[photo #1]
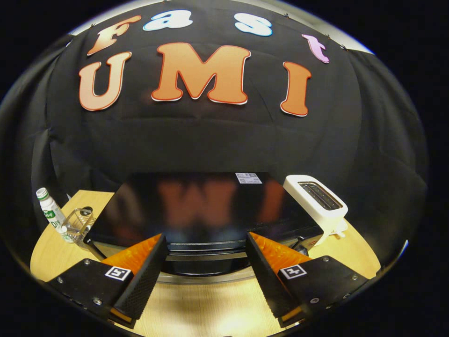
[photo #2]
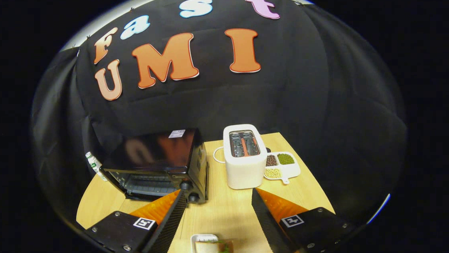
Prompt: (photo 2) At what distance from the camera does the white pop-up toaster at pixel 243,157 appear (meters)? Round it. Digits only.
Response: 0.33

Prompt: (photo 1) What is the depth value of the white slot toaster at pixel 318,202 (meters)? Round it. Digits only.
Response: 0.31

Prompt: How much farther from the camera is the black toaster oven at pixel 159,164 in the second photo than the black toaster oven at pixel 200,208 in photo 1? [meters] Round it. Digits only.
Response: 0.07

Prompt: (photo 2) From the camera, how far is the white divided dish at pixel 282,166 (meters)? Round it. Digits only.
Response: 0.43

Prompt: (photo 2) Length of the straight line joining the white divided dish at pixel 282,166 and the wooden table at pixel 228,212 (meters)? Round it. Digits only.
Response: 0.27

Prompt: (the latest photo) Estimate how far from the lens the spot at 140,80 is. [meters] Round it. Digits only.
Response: 0.57

